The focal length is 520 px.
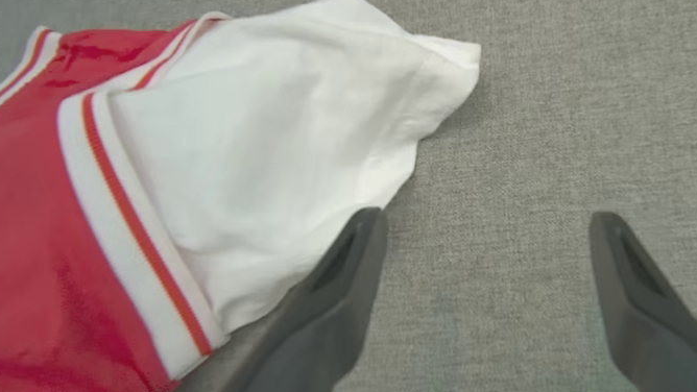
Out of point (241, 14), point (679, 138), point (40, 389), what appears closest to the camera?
point (679, 138)

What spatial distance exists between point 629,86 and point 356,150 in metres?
0.094

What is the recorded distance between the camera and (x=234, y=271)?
0.553 ft

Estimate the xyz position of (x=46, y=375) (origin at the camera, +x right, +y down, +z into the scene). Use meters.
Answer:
(-0.084, 0.051, 0.167)

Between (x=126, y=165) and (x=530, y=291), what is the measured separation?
0.419ft

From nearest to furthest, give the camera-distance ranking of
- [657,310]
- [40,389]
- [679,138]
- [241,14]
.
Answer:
[657,310], [679,138], [40,389], [241,14]

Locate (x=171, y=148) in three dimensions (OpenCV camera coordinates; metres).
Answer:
(-0.051, -0.014, 0.168)

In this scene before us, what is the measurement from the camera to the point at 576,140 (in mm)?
158

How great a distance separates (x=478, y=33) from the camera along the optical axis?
0.603ft

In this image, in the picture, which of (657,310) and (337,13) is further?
(337,13)

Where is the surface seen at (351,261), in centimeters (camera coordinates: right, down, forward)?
(0.1, 1.2, 9.4)

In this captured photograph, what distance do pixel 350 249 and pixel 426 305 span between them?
0.074 m

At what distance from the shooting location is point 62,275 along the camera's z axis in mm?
172

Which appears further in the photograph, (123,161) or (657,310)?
(123,161)

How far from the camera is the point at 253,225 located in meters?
0.165

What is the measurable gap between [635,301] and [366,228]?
0.051 metres

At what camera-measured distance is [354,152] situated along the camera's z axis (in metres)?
0.168

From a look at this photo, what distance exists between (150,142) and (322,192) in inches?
2.10

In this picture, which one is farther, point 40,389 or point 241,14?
point 241,14

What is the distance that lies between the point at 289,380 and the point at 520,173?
0.372 ft

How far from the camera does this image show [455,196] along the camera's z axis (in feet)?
0.554

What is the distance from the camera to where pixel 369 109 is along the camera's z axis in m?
0.162

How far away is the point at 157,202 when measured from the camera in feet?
0.557
